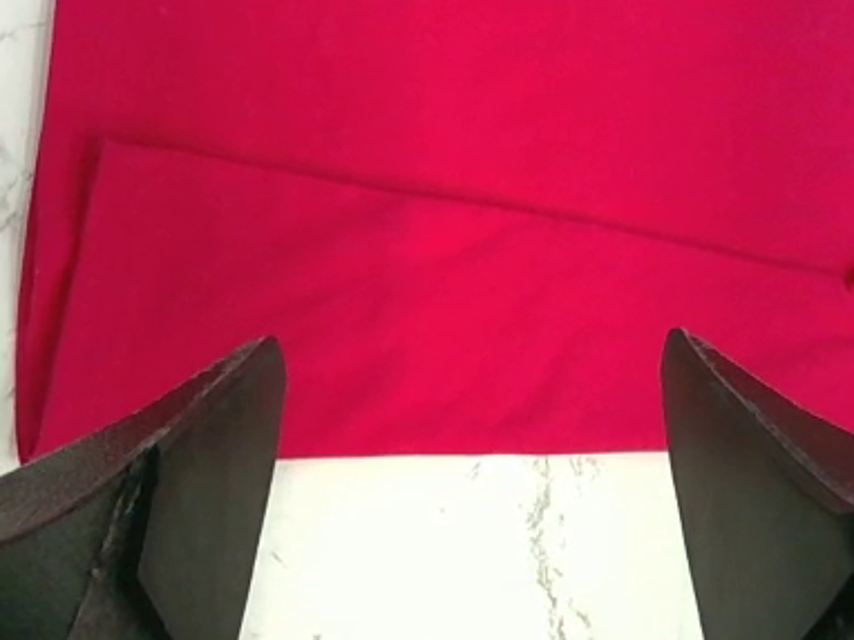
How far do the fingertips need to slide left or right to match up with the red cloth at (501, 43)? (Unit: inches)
0.5 inches right.
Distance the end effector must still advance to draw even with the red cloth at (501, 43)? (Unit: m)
0.222 meters.
